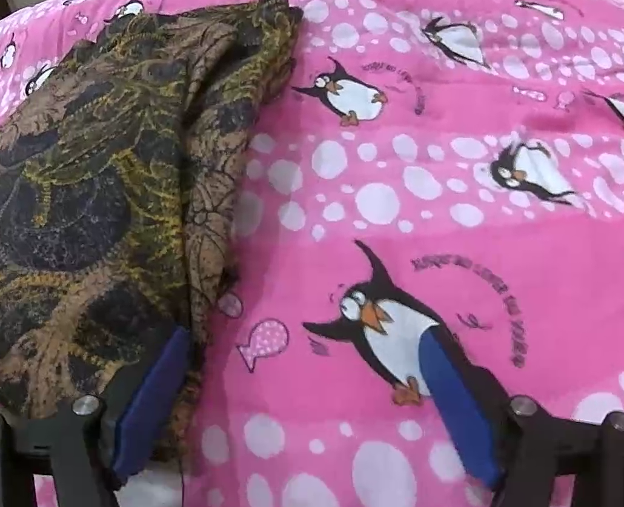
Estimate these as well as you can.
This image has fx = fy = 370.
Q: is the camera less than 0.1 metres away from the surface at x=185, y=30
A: no
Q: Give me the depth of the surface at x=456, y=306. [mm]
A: 121 millimetres
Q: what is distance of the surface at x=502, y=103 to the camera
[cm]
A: 18.5 centimetres
